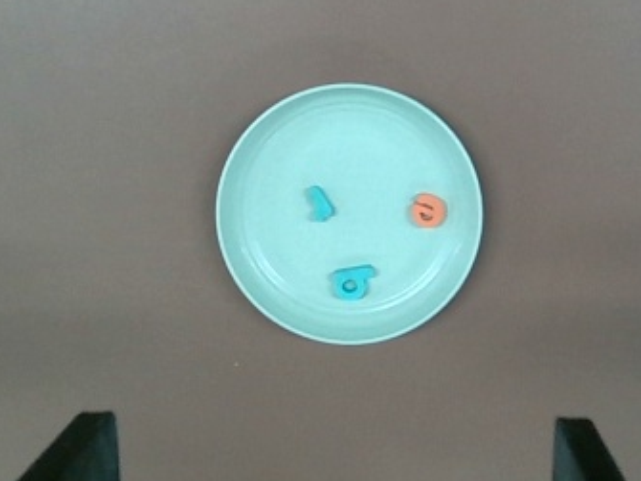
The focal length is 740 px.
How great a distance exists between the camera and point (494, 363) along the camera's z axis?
596 millimetres

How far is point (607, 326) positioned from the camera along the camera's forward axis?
22.79 inches

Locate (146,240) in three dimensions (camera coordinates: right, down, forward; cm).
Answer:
(-13.6, -0.1, 60.2)

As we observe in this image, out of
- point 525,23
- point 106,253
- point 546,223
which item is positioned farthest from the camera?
point 106,253

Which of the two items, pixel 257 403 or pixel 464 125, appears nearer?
pixel 464 125

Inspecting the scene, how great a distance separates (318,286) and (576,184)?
0.707 feet

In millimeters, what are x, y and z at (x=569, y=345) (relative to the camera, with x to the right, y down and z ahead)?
(199, 84, 586)

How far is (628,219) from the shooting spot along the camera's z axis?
1.826ft

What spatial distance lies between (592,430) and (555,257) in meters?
0.452

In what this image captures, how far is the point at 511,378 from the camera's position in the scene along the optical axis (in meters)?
0.597

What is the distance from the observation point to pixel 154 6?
1.825 ft

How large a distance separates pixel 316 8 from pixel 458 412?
0.339 m

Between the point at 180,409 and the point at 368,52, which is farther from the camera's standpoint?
the point at 180,409

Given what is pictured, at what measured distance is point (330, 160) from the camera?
0.565 meters

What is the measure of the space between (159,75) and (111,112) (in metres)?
0.047

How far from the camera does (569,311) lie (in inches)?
22.80

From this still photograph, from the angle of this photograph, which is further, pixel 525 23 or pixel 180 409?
pixel 180 409

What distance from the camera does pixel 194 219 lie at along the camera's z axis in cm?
59.4

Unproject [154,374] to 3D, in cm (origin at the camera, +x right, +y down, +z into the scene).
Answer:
(-13.4, 10.7, 62.9)

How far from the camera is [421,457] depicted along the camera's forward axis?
0.622m

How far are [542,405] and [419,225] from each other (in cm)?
18.1

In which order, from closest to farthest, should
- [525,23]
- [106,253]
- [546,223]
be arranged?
1. [525,23]
2. [546,223]
3. [106,253]

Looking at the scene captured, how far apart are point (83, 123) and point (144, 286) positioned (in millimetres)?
136
